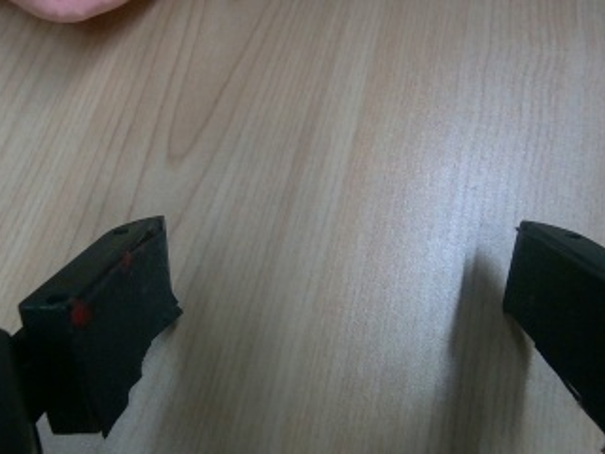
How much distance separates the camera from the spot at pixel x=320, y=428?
3.7 inches
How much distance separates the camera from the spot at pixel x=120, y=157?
4.5 inches
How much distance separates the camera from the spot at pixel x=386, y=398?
3.8 inches
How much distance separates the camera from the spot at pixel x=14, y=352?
2.4 inches
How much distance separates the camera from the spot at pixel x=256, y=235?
4.2 inches
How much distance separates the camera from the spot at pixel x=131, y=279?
3.0 inches
